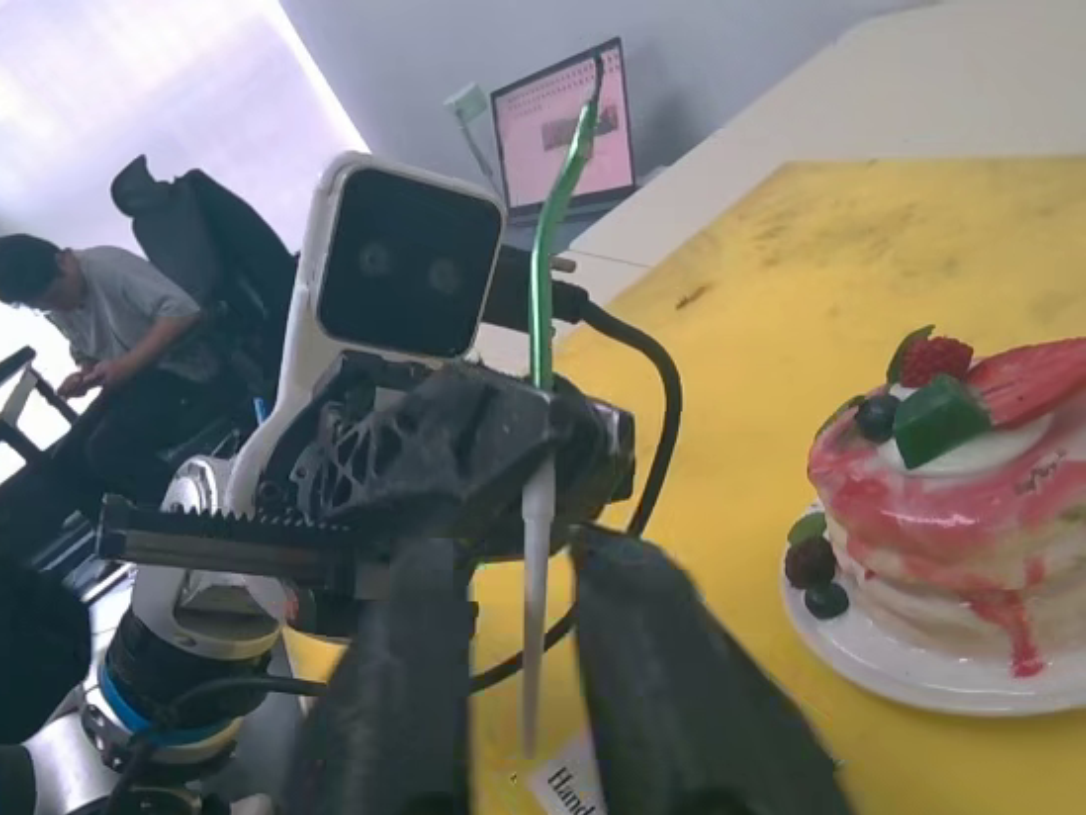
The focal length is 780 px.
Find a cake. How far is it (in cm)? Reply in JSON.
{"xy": [948, 475], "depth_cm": 22.2}
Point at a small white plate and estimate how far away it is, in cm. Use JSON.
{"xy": [899, 671], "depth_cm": 24.9}
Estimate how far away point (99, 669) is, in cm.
32.5
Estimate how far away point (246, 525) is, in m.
0.158
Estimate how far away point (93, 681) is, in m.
0.329
